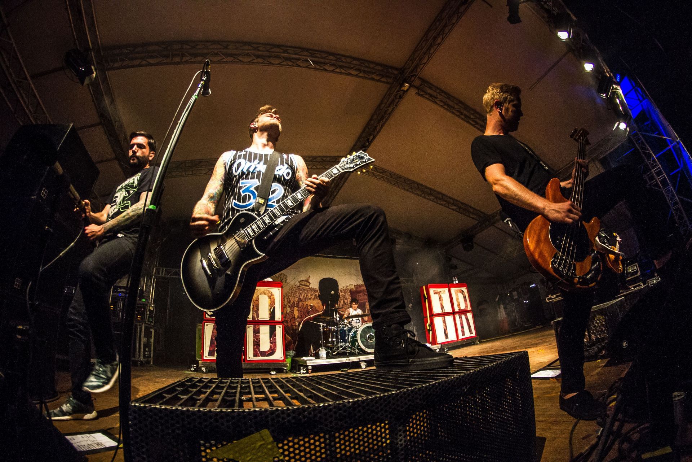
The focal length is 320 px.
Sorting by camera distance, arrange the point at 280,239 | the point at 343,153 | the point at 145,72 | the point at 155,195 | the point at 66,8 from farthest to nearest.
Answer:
the point at 343,153
the point at 145,72
the point at 66,8
the point at 280,239
the point at 155,195

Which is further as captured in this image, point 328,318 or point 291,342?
point 291,342

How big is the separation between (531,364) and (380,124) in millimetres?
6984

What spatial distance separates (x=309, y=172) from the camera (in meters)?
11.5

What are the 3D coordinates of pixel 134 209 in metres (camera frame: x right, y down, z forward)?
(-1.61, -0.17, 2.46)

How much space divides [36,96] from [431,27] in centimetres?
754

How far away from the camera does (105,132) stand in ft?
23.6

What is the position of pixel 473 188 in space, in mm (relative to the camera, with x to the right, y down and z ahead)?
(4461, -1487, 11336)

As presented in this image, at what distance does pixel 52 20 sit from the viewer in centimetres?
544

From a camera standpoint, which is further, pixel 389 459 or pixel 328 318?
pixel 328 318

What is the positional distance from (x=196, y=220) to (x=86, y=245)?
3705 mm

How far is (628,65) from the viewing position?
13.1 ft

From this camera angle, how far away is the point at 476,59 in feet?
24.0

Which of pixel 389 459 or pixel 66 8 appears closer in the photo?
pixel 389 459

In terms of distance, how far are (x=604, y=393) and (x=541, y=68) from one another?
7424 mm

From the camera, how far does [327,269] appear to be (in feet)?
44.8

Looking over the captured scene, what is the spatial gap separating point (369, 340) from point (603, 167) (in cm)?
780

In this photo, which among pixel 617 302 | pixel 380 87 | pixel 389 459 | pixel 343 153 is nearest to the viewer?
pixel 389 459

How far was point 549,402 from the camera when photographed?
2.04 metres

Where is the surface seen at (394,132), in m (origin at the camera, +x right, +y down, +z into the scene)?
(1.43, -2.90, 9.54)

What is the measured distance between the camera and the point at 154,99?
291 inches

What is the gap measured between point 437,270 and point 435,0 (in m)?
11.5

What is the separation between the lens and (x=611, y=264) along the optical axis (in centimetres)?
308
